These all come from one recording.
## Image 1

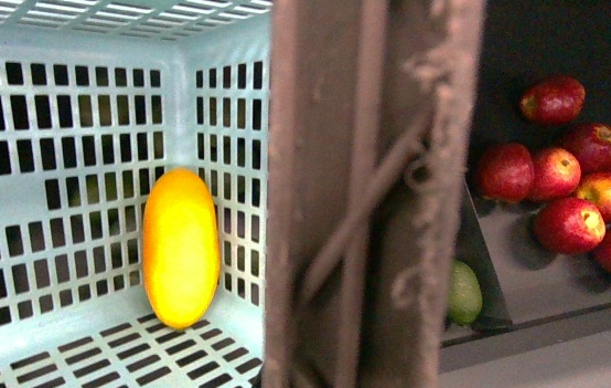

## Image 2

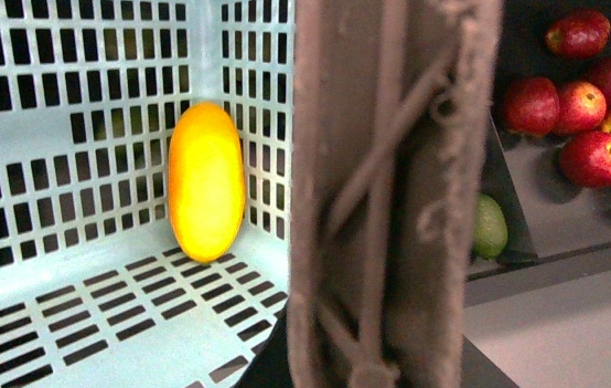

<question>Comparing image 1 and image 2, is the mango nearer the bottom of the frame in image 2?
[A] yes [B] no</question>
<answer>B</answer>
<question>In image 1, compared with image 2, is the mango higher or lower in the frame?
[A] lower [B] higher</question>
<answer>A</answer>
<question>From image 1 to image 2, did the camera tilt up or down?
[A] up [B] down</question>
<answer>B</answer>
